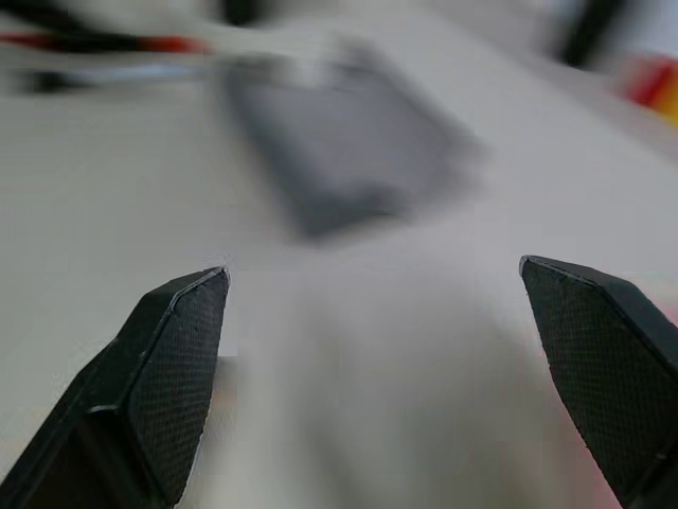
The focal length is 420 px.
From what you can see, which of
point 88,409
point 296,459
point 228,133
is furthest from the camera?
point 228,133

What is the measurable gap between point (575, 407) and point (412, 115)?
0.27 m

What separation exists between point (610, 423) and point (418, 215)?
0.17m

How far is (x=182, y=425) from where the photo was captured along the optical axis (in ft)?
0.23

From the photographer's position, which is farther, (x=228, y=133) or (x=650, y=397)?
(x=228, y=133)

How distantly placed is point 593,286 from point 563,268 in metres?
0.01

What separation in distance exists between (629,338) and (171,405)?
0.07 m

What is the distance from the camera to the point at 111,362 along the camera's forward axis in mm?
61

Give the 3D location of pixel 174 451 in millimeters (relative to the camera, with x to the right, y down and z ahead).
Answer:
(-26, 32, 68)

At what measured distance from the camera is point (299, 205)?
0.23m

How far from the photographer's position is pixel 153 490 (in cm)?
6.3

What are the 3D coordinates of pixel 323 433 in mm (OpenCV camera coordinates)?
(-4, 62, 144)

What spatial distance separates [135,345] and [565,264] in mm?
84

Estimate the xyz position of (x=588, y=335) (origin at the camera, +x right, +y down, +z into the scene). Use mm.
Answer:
(46, 15, 74)

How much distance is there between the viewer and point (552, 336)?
3.45 inches

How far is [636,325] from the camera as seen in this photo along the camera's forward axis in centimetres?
6.3

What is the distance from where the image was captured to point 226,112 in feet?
0.91

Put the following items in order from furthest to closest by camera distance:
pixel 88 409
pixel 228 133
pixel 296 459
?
pixel 228 133 → pixel 296 459 → pixel 88 409

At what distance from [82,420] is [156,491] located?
18 mm

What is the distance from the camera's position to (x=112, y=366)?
0.06m

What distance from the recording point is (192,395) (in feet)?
0.25

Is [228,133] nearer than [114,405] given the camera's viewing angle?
No

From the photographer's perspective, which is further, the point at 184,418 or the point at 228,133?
the point at 228,133
